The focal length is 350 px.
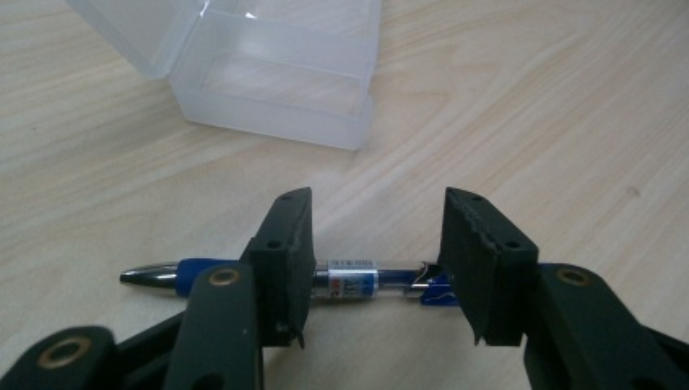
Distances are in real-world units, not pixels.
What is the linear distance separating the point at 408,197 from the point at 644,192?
0.374 feet

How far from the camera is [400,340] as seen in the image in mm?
113

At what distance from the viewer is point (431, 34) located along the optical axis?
18.7cm

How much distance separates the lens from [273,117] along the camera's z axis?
0.129m

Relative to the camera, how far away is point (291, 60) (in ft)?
0.527

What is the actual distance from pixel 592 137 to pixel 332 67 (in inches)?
5.13

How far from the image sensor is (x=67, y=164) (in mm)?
121

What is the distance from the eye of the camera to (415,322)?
0.382 feet

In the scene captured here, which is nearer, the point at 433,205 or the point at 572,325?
the point at 572,325

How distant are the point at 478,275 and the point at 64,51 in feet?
0.579

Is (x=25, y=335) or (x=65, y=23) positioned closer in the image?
(x=25, y=335)

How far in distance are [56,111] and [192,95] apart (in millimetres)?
55

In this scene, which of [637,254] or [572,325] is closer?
[572,325]

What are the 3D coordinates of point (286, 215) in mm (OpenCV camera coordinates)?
(-14, 5, 83)

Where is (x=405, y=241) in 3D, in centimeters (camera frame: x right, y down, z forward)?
(2.2, 1.7, 12.9)

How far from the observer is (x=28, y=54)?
0.459ft

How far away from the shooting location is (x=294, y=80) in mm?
156

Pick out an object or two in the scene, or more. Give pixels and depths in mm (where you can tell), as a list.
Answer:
- clear box [268,65]
- blue pen [350,280]: 109 mm
